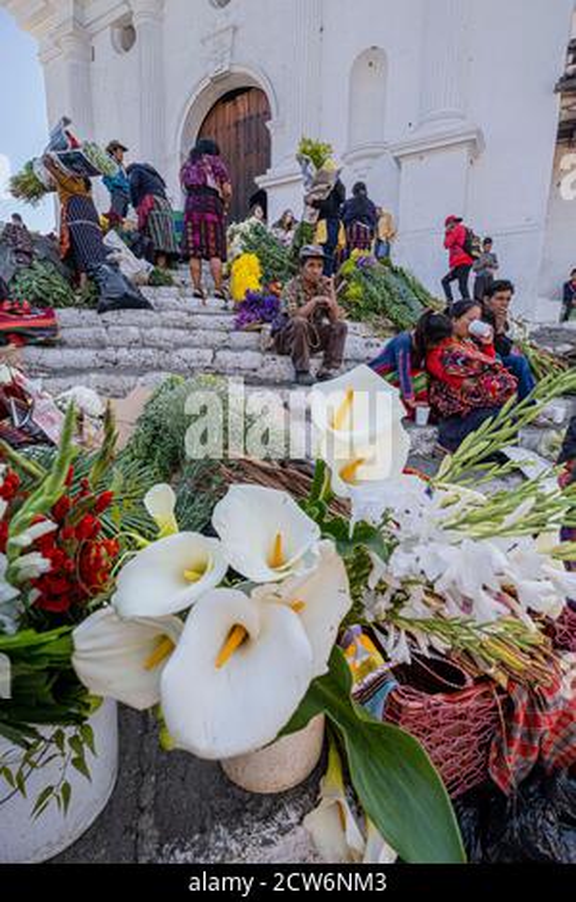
<question>Is the breadth of the man wearing hat @ (x=312, y=319) smaller than 100 cm? Format: JSON</question>
<answer>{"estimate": true}</answer>
<question>What is the distance between the man wearing hat @ (x=312, y=319) and the woven basket @ (x=448, y=720), measured point to point? Measure in centimeters. Format: JSON</question>
<answer>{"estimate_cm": 343}</answer>
<question>depth of the woven basket @ (x=448, y=720)
Measure in centimeters. Format: JSON</question>
<answer>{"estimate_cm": 153}</answer>
